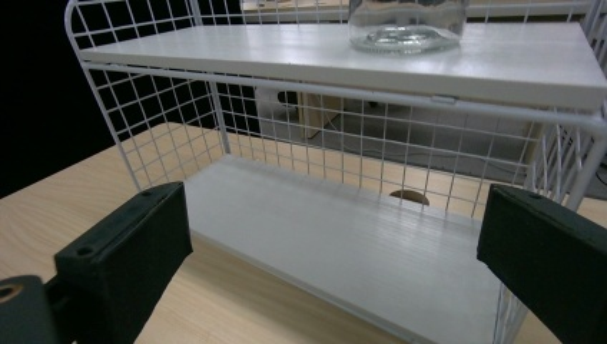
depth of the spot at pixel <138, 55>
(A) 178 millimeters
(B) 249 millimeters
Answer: (B)
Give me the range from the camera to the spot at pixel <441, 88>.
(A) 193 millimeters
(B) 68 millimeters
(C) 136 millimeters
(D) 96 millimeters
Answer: (C)
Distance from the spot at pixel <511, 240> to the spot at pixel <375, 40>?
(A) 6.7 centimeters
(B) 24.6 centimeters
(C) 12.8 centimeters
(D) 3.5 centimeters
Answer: (C)
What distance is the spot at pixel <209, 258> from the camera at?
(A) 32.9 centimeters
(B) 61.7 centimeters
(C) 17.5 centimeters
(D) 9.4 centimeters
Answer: (A)
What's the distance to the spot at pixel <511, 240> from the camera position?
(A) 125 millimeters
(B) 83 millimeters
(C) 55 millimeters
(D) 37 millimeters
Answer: (B)
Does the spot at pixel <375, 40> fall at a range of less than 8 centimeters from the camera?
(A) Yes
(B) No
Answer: (B)
